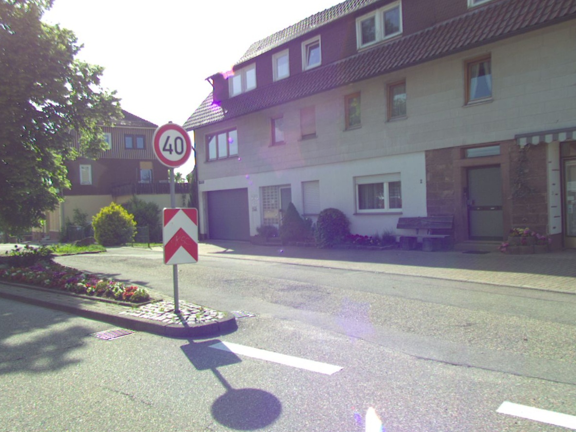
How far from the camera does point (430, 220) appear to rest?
14.4 meters

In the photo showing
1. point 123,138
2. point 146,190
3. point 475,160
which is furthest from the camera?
point 123,138

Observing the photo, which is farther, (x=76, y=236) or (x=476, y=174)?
(x=76, y=236)

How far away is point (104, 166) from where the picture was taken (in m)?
44.7

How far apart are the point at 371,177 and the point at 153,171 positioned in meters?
35.5

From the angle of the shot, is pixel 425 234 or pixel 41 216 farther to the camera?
pixel 41 216

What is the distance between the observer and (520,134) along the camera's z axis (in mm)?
12617

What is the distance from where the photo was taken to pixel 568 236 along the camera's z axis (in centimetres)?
1252

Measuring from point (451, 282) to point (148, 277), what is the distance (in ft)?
23.3

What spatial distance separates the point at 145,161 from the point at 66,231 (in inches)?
491

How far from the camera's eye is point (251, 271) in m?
12.7

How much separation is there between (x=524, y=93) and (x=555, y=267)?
4.76 metres

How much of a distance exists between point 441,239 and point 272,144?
886 cm

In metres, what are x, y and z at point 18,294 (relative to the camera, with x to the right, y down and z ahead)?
(-5.17, 1.45, 8.96)

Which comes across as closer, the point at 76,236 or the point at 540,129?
the point at 540,129

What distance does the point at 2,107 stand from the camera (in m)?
14.0

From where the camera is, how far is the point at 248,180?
21.3 meters

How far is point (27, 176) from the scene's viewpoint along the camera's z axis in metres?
16.3

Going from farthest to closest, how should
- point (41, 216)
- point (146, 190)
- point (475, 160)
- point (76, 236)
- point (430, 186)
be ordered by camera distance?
1. point (146, 190)
2. point (76, 236)
3. point (41, 216)
4. point (430, 186)
5. point (475, 160)

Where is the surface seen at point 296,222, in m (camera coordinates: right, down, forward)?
(0.29, 0.23, 18.49)

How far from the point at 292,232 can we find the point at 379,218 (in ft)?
12.0

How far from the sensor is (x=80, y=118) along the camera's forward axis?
14842 millimetres

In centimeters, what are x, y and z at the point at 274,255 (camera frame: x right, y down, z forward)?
(-48, 131, 1633)
